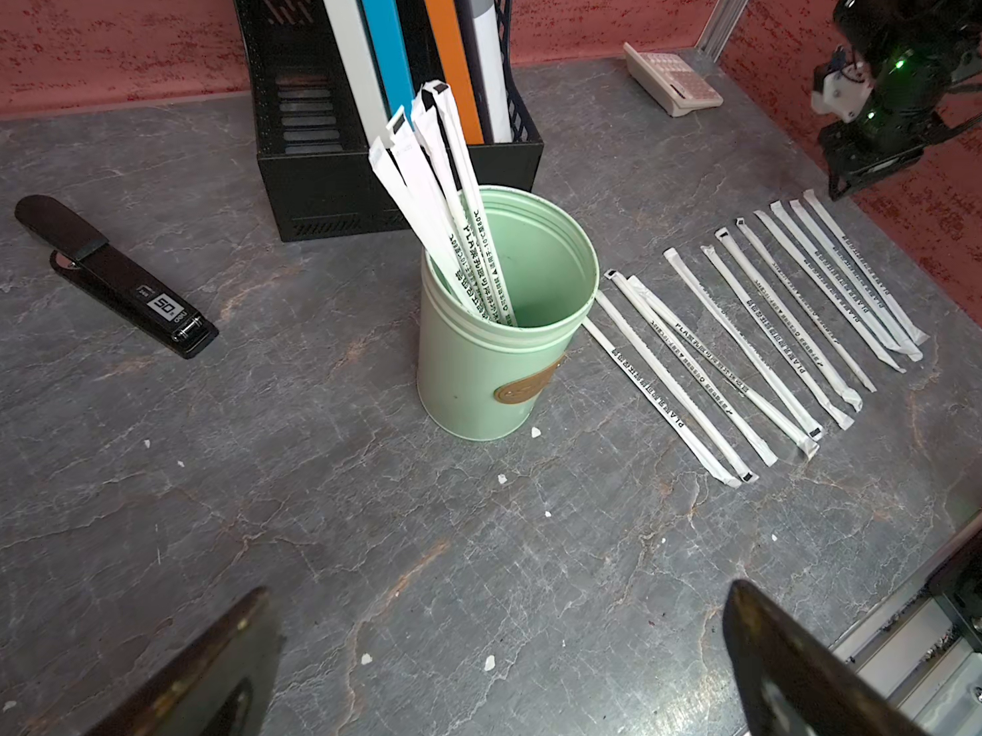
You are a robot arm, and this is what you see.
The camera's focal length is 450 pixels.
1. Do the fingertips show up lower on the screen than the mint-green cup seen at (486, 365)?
Yes
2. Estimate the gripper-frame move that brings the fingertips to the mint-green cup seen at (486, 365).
0.9 cm to the left / 4.0 cm down / 17.3 cm forward
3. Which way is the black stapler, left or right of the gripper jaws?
Left
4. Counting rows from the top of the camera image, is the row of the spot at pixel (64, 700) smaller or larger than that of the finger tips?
Larger
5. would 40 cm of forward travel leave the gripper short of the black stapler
No
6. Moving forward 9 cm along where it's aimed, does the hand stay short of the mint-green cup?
Yes
